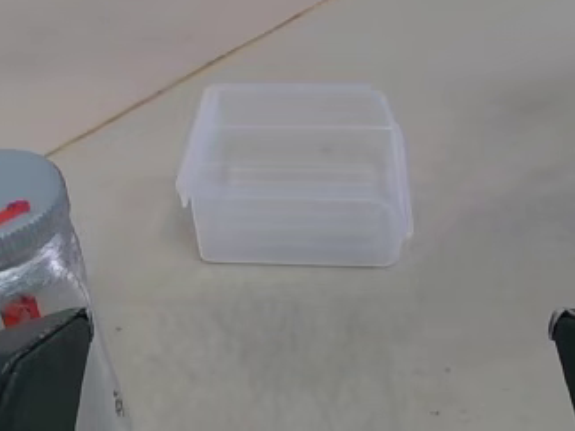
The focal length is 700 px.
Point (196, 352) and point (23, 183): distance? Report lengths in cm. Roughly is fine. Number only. 11
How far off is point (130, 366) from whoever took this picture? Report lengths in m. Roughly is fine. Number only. 0.28
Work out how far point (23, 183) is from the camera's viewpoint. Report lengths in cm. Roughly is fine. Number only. 21
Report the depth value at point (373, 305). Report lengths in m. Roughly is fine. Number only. 0.31
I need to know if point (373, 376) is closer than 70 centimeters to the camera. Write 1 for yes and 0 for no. 1
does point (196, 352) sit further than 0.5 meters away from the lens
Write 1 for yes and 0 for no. 0
